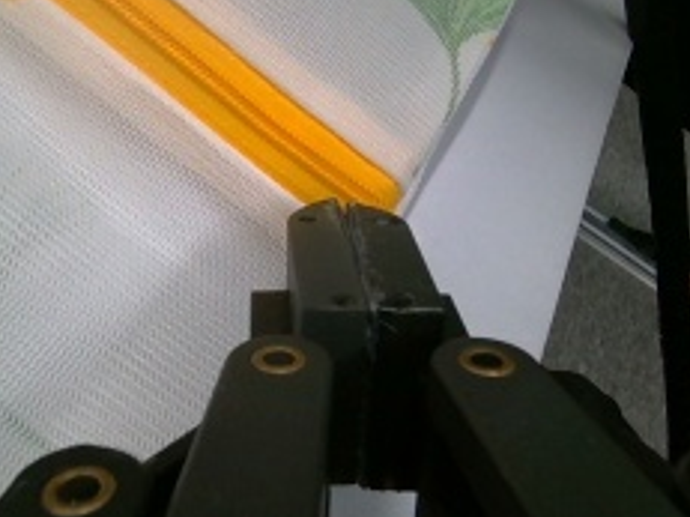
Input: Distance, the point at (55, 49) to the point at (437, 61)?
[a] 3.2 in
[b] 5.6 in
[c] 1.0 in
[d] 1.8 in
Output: [a] 3.2 in
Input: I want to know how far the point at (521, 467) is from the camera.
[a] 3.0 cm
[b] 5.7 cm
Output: [b] 5.7 cm
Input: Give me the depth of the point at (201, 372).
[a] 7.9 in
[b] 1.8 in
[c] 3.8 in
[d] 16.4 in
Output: [c] 3.8 in
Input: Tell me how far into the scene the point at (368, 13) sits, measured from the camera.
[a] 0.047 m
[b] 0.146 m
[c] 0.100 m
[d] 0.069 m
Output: [b] 0.146 m
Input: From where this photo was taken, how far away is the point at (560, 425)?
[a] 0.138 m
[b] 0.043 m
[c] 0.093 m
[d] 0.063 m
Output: [d] 0.063 m
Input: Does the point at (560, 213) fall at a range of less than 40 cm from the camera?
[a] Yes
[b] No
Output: [a] Yes
